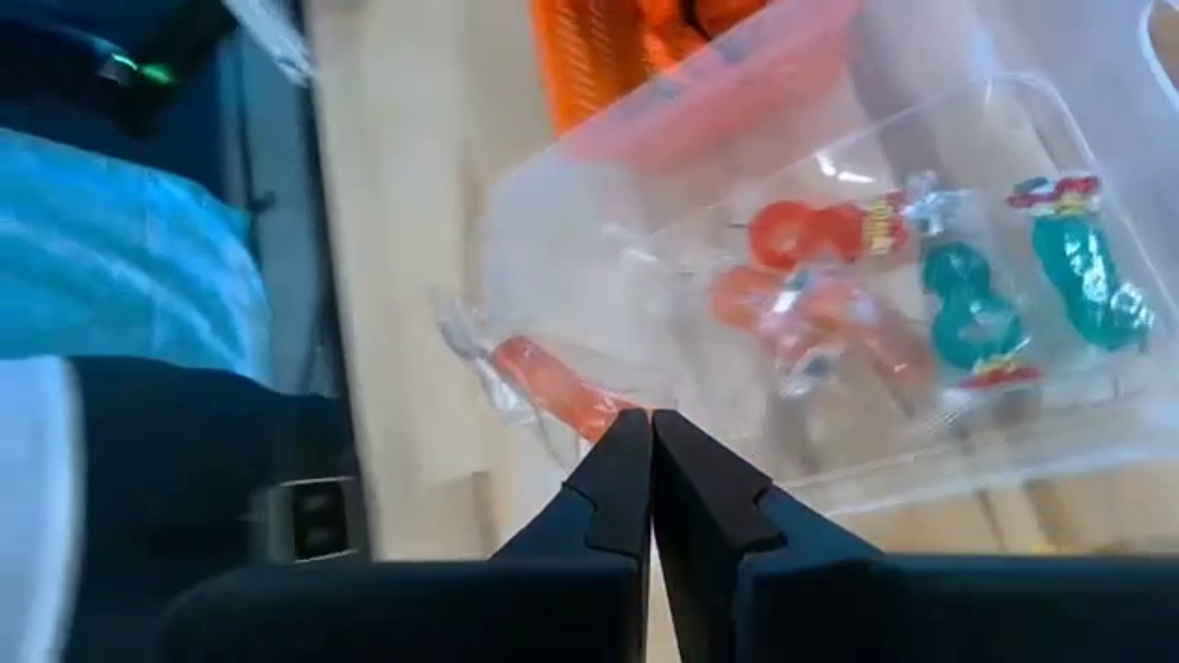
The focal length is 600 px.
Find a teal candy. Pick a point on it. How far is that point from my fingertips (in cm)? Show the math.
Where the fingertips would meet: at (660, 436), depth ~ 10.9 cm
Teal candy: at (977, 330), depth ~ 19.8 cm
Ahead = object depth - fingertip depth = 19.8 - 10.9 = 8.9 cm
Right of the fingertips ~ 11.4 cm
Down from the fingertips ~ -2.0 cm
Total distance = sqrt(ahead**2 + right**2 + down**2) = sqrt(8.9**2 + 11.4**2 + (-2.0)**2) = 14.6 cm
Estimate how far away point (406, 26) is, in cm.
38.1
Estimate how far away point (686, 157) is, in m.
0.253
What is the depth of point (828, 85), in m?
0.230
